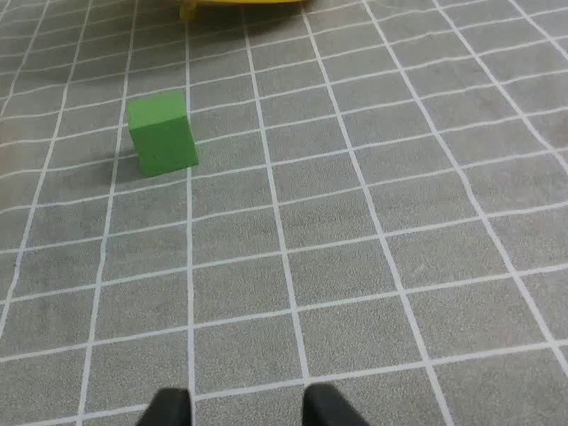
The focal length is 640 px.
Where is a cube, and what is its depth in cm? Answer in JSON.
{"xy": [158, 114], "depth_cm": 38.4}
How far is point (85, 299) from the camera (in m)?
0.329
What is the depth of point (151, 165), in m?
0.397
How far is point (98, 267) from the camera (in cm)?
34.6
